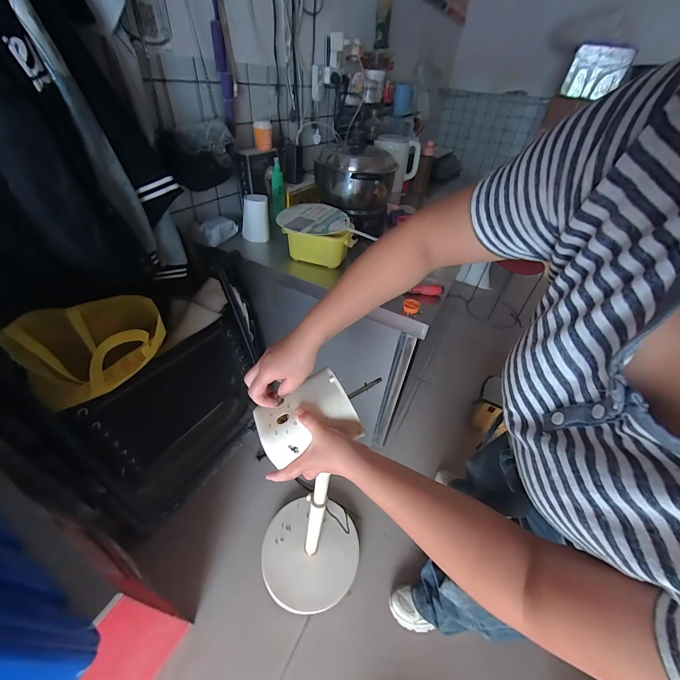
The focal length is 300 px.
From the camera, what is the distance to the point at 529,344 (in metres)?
0.27

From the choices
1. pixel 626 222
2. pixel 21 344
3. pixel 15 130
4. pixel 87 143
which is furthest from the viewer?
pixel 21 344

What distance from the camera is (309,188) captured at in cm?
117.8

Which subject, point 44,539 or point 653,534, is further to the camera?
point 44,539

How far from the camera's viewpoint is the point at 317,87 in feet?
3.83

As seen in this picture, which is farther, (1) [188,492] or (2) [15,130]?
(1) [188,492]

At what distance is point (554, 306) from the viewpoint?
24.8 centimetres

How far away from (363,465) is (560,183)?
33.3cm

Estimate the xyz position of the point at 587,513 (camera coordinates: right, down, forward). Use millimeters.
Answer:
(164, 115, 199)

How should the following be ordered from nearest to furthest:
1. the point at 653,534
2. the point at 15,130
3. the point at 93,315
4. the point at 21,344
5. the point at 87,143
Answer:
the point at 653,534 < the point at 15,130 < the point at 87,143 < the point at 21,344 < the point at 93,315

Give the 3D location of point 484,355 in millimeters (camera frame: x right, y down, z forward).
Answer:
(889, 95, 1841)

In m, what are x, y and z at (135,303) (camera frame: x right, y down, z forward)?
(-0.478, -0.086, 0.696)

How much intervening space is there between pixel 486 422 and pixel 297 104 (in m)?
1.57

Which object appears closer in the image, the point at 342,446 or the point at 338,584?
the point at 342,446

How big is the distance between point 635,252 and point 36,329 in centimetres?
100.9

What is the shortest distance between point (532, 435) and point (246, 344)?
0.87 meters

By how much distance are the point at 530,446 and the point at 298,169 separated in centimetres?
131.9

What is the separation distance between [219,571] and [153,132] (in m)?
1.29

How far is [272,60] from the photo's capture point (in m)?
0.95

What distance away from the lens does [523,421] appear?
0.27m

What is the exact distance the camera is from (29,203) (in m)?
0.50

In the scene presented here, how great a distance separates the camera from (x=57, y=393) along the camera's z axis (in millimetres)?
606

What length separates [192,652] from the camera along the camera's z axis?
82.0 centimetres
